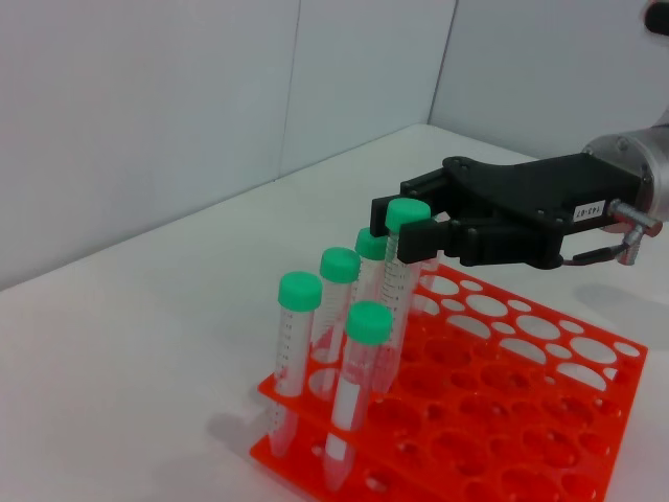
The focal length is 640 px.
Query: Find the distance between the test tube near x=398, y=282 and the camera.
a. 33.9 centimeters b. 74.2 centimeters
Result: a
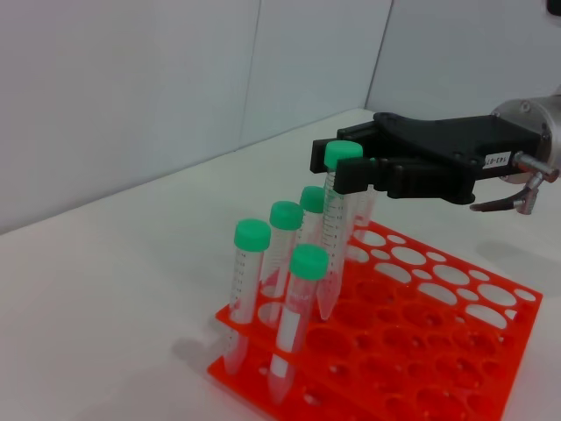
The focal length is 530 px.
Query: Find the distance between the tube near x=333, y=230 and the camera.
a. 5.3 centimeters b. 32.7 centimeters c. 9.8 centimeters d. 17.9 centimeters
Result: b
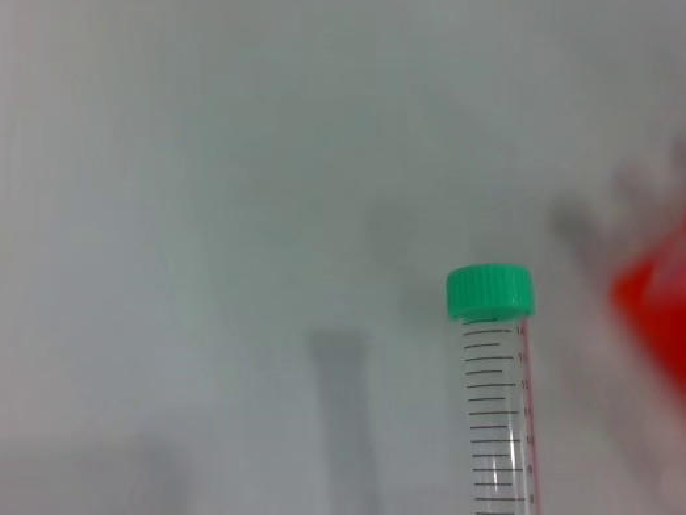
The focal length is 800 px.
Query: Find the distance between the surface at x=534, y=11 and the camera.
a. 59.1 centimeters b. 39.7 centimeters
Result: b
